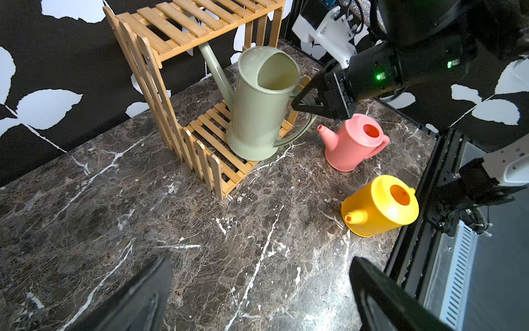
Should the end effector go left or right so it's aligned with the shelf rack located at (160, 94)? Left.
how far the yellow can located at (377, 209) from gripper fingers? Approximately 33.9 cm.
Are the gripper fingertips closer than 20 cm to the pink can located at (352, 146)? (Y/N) N.
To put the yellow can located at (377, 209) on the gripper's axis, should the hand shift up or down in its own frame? Down.
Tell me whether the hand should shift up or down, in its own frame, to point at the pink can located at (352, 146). Down.
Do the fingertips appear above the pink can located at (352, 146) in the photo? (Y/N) N.
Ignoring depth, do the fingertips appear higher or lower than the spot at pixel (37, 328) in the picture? Higher.
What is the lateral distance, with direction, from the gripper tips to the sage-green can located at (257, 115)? Left: 0.4 cm.
